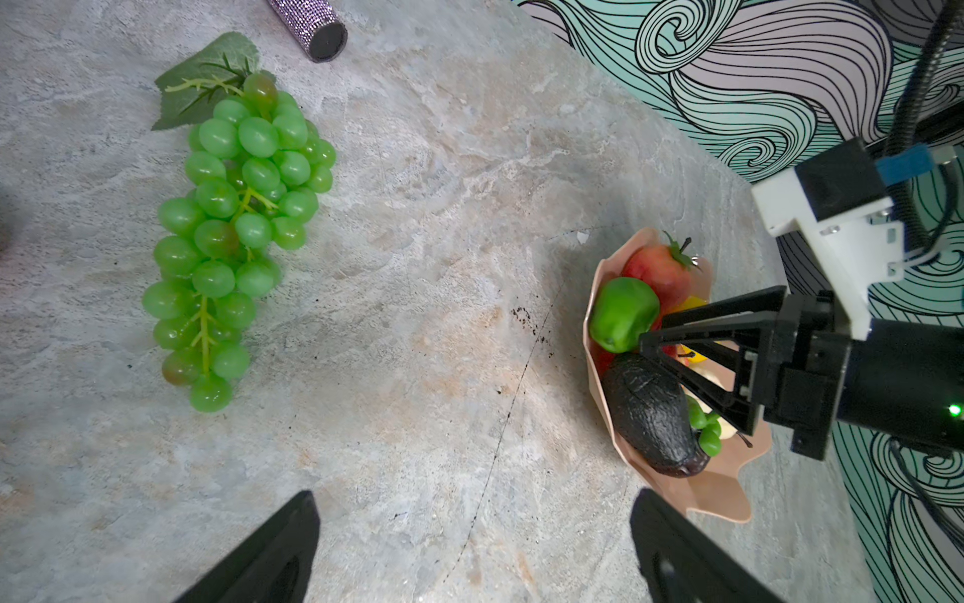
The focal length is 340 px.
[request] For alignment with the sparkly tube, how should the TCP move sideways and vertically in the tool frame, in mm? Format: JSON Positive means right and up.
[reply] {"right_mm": -119, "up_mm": 143}
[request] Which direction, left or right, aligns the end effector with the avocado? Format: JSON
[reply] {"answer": "right"}
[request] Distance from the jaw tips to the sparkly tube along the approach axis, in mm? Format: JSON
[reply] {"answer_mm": 266}
